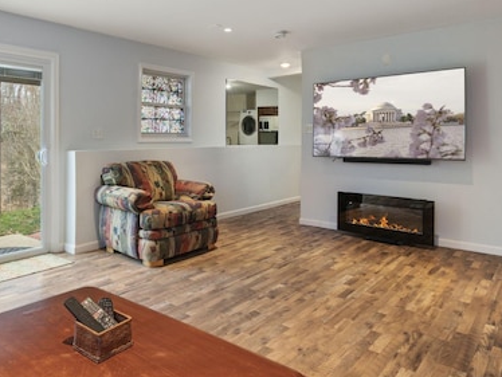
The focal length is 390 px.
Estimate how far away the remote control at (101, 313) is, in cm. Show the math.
Opposite edges: (85, 298), (115, 325)
Physical size parallel to the image plane ≈ 15.2 cm
Apparent size = √((115 − 85)² + (325 − 298)²) = 40 px
Distance = focal length × physical size / apparent size = 390 × 15.2 / 40 = 148.2 cm
